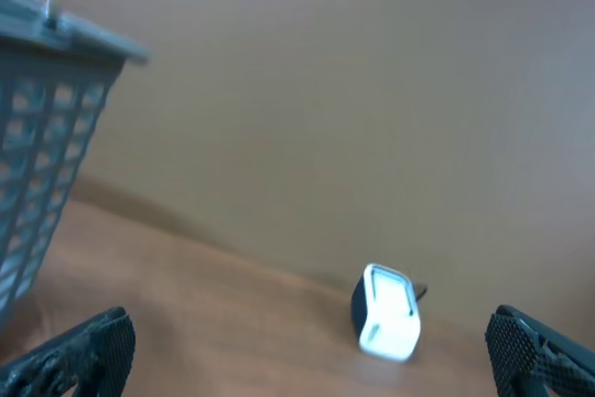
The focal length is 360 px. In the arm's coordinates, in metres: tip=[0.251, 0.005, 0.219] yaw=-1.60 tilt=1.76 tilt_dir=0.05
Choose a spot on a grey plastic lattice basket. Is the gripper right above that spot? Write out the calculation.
Grey plastic lattice basket: at (41, 61)
Going straight down, the gripper lands: below the image
Gap right in the image ≈ -0.161 m
Gap up in the image ≈ 0.112 m
Image right, in the arm's axes = (cos(yaw), sin(yaw)) = (cos(-1.60), sin(-1.60)) = (-0.029, -1.000)
Image up, in the arm's axes = (-sin(yaw), cos(yaw)) = (1.000, -0.029)
Move = gap right * image right + gap up * image up = -0.161 * (-0.029, -1.000) + 0.112 * (1.000, -0.029) = (0.117, 0.158) m
New position = tip + move = (0.251, 0.005) + (0.117, 0.158) = (0.368, 0.163) m
Length of the move = sqrt(0.117^2 + 0.158^2) = 0.197 m
Lined up (within 0.02 m)? 0.197 >= 0.02, so no
